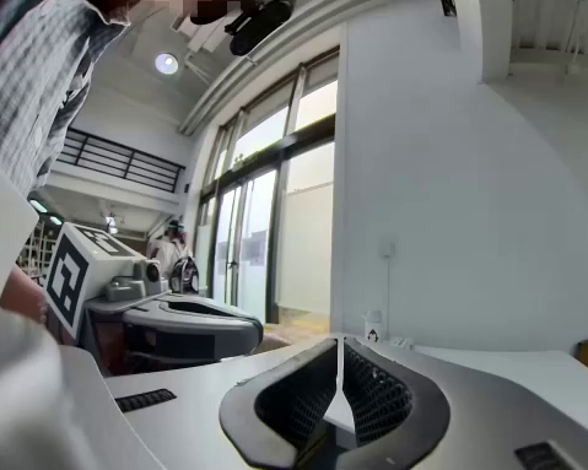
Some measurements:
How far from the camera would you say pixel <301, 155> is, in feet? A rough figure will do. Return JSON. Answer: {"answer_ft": 7}
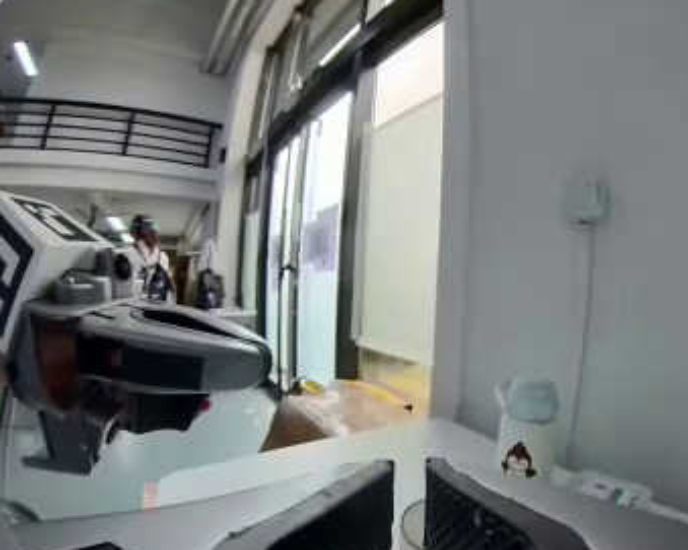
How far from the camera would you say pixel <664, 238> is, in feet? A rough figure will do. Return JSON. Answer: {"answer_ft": 1}
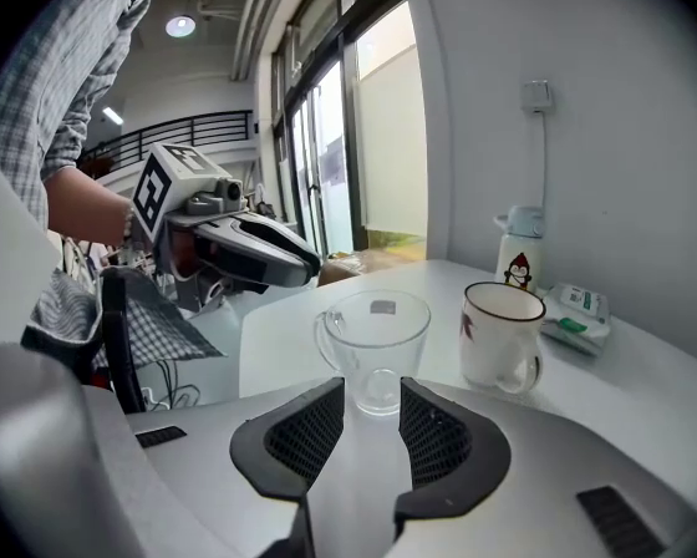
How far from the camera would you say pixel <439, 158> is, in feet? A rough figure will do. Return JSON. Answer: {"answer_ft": 2}
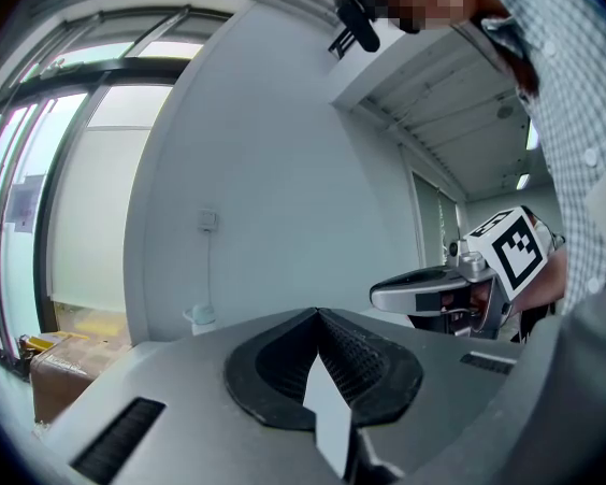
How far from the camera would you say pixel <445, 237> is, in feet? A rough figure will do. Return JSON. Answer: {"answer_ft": 8}
